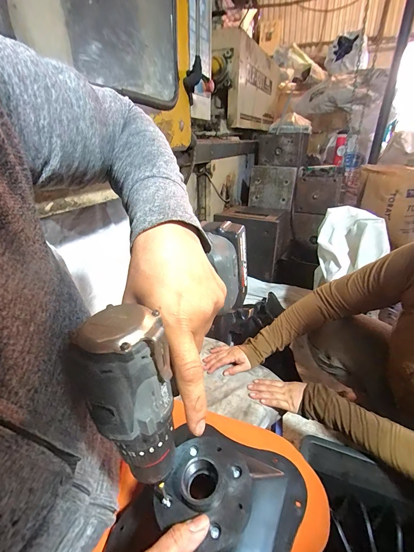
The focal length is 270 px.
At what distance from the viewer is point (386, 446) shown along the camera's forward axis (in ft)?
1.662

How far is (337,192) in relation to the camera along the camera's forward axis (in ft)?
5.112

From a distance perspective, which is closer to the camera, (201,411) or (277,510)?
(201,411)

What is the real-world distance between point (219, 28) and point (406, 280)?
2.075 metres

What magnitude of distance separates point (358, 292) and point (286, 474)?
436mm

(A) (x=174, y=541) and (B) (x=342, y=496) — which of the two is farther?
(B) (x=342, y=496)

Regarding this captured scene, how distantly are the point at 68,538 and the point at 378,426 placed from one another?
21.36 inches

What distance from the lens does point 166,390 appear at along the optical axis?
0.637 ft

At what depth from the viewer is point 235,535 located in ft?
0.796

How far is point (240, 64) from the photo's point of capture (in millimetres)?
1761

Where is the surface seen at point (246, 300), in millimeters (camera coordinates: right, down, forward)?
(220, 138, 1529)

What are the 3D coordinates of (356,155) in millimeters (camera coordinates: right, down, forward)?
(1148, -926, 2098)

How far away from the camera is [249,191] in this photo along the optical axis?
166.7cm

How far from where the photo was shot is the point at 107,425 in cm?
17.6

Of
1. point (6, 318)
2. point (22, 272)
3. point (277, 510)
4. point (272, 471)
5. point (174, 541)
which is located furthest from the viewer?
point (272, 471)

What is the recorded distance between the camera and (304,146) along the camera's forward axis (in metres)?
1.761

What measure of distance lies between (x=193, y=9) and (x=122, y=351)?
1.240 metres

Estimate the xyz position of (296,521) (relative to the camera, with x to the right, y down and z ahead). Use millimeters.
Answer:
(98, 268, 298)

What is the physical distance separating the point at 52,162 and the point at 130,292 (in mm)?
136

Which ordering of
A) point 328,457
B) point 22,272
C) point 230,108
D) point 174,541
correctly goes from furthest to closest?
point 230,108 > point 328,457 > point 174,541 > point 22,272

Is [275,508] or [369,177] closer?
[275,508]

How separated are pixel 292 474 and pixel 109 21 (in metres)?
0.924

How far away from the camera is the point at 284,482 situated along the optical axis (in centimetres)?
32.6
